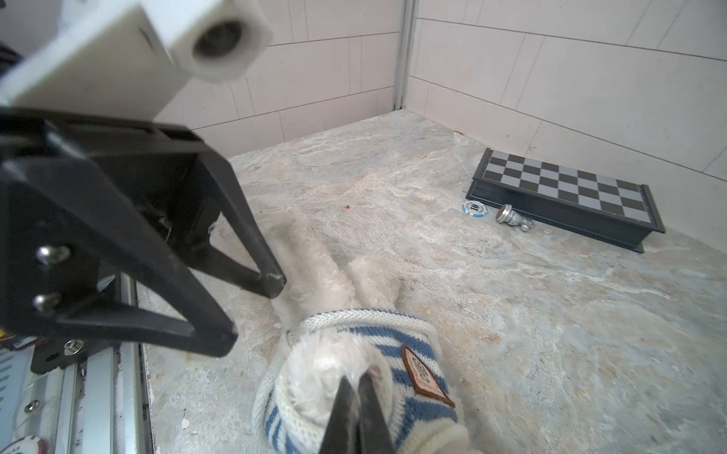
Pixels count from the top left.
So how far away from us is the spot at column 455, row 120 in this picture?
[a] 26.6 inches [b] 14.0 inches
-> a
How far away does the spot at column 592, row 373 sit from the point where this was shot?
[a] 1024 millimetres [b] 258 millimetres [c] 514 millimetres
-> b
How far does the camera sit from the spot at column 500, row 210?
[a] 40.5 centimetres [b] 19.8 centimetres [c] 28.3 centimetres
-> a
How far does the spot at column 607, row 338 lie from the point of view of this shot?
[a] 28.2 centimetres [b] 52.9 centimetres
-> a
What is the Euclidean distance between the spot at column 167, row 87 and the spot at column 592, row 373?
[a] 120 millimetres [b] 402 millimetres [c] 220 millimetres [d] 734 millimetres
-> b
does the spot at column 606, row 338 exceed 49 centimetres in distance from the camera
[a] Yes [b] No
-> b
